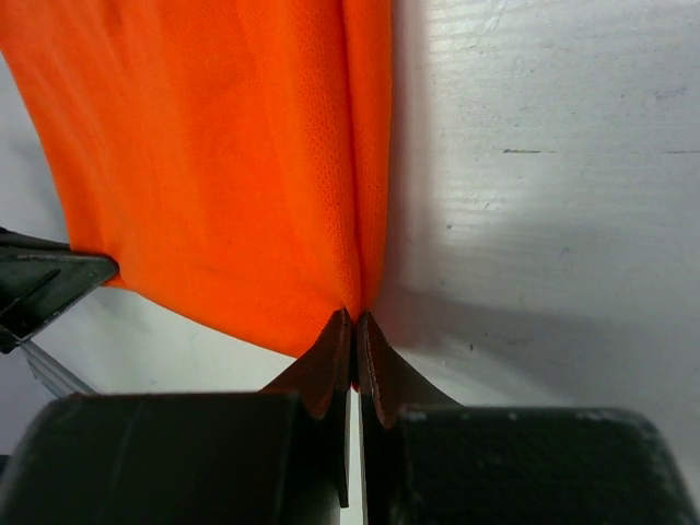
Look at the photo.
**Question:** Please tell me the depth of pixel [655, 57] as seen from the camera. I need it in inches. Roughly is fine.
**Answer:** 4

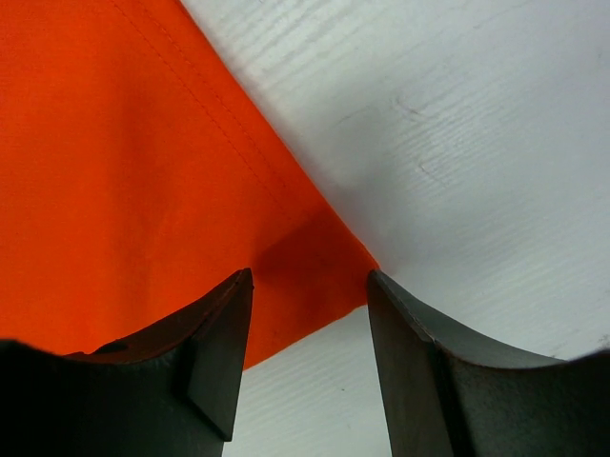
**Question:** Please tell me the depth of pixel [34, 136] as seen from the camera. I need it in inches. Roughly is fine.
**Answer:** 6

